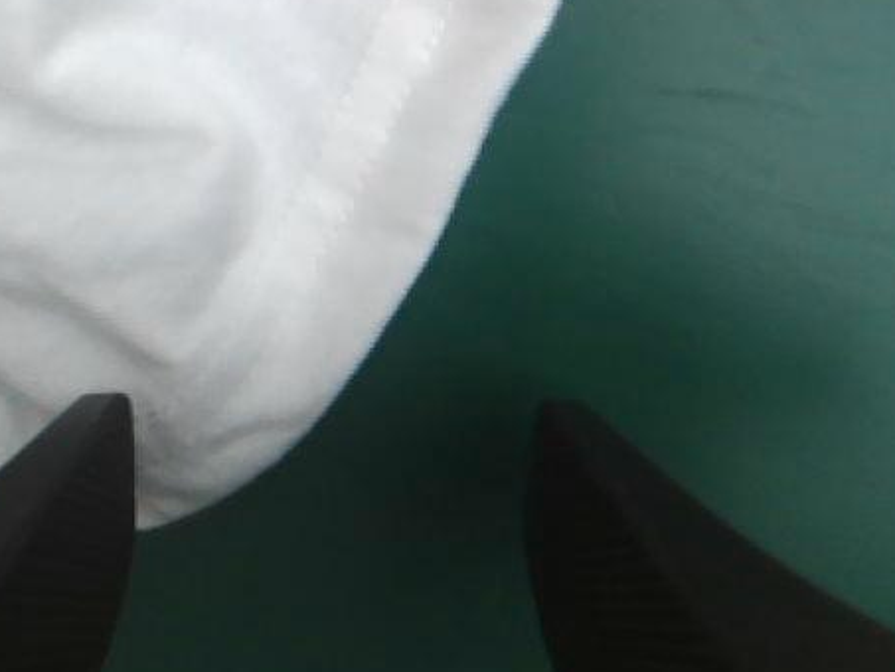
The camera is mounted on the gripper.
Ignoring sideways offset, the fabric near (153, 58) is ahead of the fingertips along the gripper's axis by 0.7 in.
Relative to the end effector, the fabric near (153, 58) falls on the left.
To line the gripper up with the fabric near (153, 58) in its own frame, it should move 0.9 in left and 1.9 in up.
